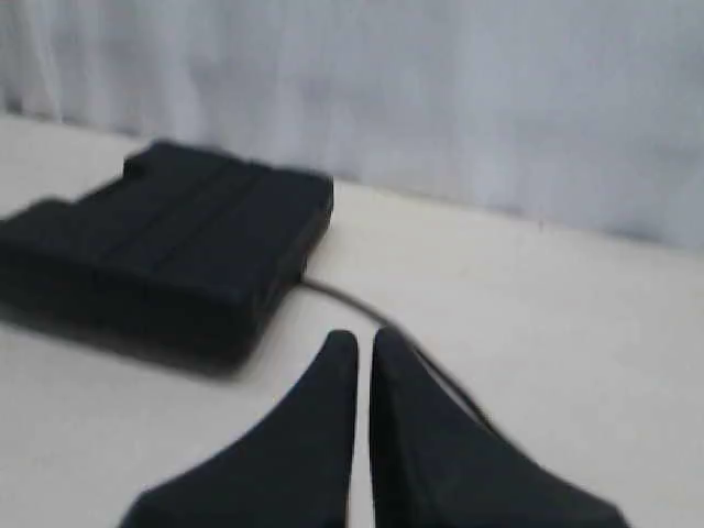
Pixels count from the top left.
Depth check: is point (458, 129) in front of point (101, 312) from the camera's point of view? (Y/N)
N.
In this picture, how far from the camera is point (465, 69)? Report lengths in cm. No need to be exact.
I'd say 65 cm.
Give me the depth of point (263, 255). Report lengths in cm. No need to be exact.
Roughly 43 cm.
